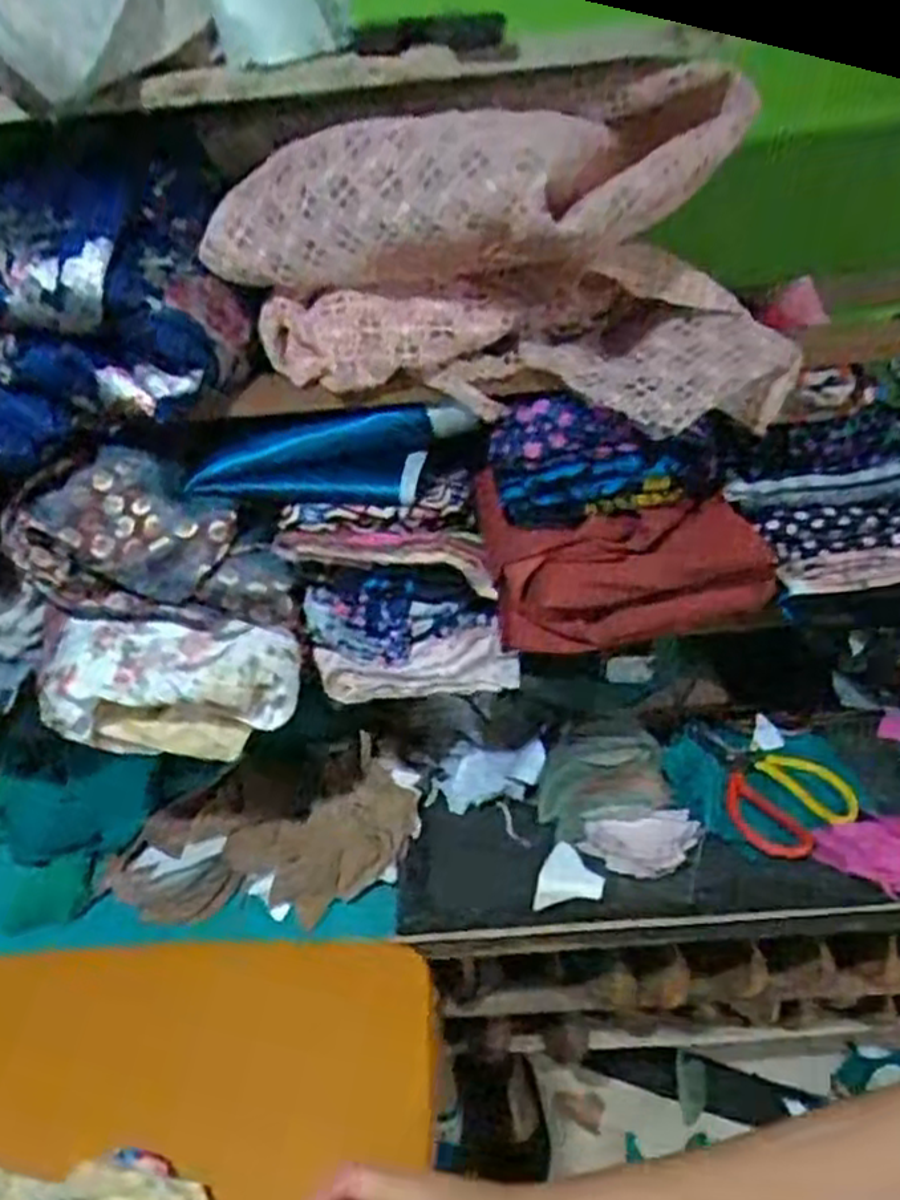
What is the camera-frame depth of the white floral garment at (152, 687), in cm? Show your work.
Edge pixels: (37, 676), (298, 697)
Physical size parallel to the image plane ≈ 21.7 cm
Size in pixels = √((298 - 37)² + (697 - 676)²) = 262 px
Focal length ≈ 950 px
Distance = focal length · physical size / size in pixels = 950 · 21.7 / 262 = 78.7 cm
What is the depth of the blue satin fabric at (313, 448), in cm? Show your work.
Edge pixels: (185, 489), (477, 419)
Physical size parallel to the image plane ≈ 24.1 cm
Size in pixels = √((477 - 185)² + (489 - 419)²) = 300 px
Distance = focal length · physical size / size in pixels = 950 · 24.1 / 300 = 76.3 cm
